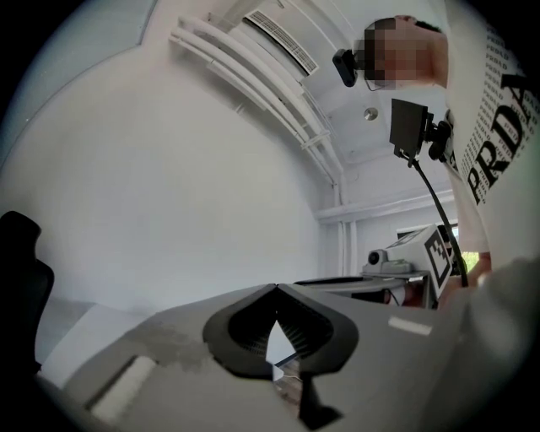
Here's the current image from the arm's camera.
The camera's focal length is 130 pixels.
Is point <223, 247> nearer to the camera than point <242, 162>, or the other way round?
Of point <242, 162> and point <223, 247>, the camera is closer to point <223, 247>.
Which is closest to the camera between point <198, 169> and point <349, 200>?
From the camera's viewpoint, the closer of point <198, 169> and point <349, 200> is point <198, 169>.
Taking point <169, 142> as the closer one, how much farther is point <328, 224>?
Compared with point <169, 142>, point <328, 224> is farther from the lens by 137.7 cm.
Range to point <173, 299>?
The camera sees point <173, 299> at a depth of 59.3 cm.
How distant is point <328, 224> from point <242, 162>?
Point <242, 162> and point <328, 224> sit about 168.5 cm from each other.
